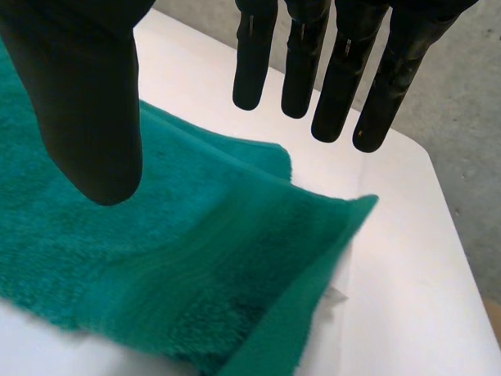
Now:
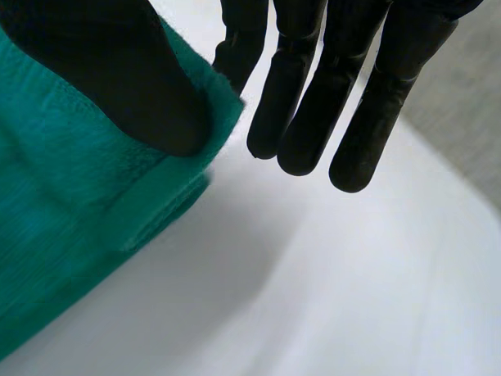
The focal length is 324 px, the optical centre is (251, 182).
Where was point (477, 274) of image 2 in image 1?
[406, 176]
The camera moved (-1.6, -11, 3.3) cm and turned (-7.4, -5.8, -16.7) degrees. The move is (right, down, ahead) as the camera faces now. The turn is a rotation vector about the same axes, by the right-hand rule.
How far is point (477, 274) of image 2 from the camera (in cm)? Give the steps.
Same point in image 1: (406, 176)
Lens distortion: small
With the camera's turn undone = (406, 176) rotated by (7.4, 5.8, 16.7) degrees = (449, 186)
Parallax in y = 186 - 274 = -88 px
Pixels from centre = 186 - 182 = 4 px
Depth = (focal length * move down - pixels from centre * move ahead) / parallax = (324 * (-11) - 4 * 3.3) / (-88) = (-3564 - 13.2) / (-88) = -3577.2 / (-88) = 40.6 cm
